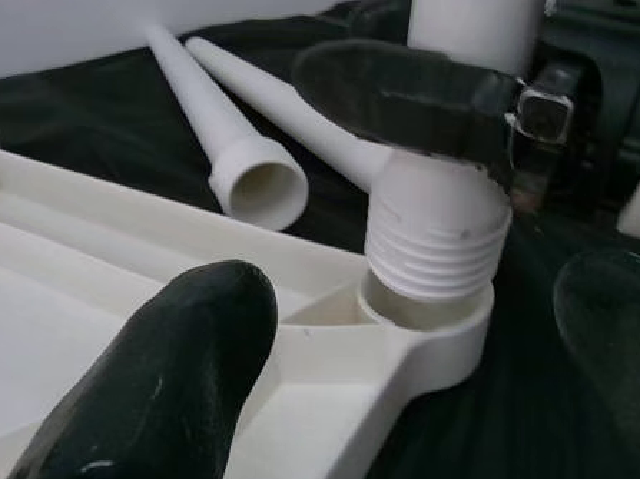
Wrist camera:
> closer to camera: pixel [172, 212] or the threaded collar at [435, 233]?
threaded collar at [435, 233]
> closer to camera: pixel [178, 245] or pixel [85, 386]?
pixel [85, 386]
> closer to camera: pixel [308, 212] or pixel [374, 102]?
pixel [374, 102]
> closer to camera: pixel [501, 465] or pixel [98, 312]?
pixel [501, 465]
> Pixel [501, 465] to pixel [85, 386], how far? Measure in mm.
204
